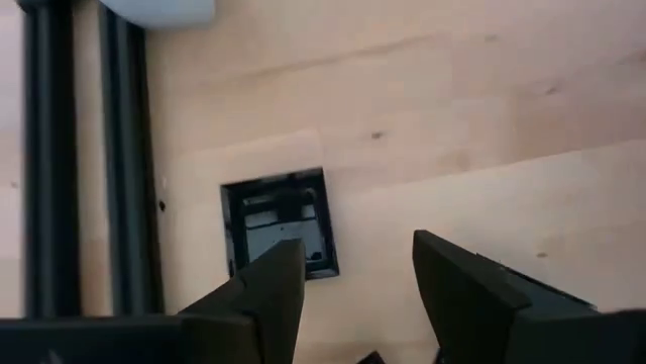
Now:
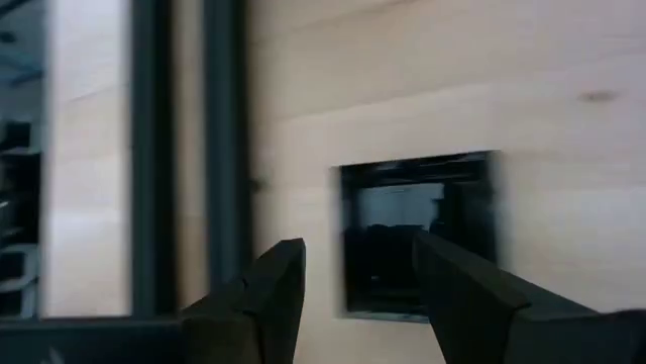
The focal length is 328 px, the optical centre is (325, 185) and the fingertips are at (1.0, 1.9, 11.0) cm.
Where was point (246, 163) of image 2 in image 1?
[151, 185]
